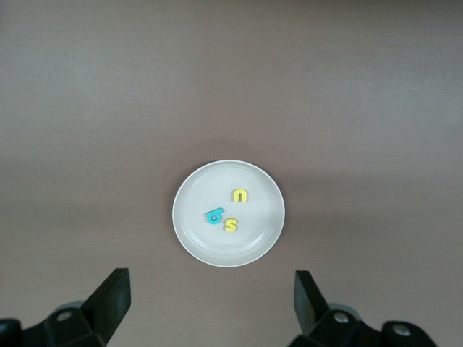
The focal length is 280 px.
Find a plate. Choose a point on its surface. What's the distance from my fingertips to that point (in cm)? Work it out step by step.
Where the fingertips would meet: pixel (214, 276), depth ~ 16.4 cm
Plate: pixel (228, 206), depth ~ 51.0 cm
Forward = object depth - fingertip depth = 51.0 - 16.4 = 34.6 cm
Right of the fingertips ~ 0.3 cm
Down from the fingertips ~ -0.2 cm
Total distance = sqrt(forward**2 + right**2 + down**2) = sqrt(34.6**2 + 0.3**2 + (-0.2)**2) = 34.6 cm
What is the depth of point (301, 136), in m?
0.498
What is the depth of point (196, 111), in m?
0.479
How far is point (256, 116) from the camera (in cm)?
48.7
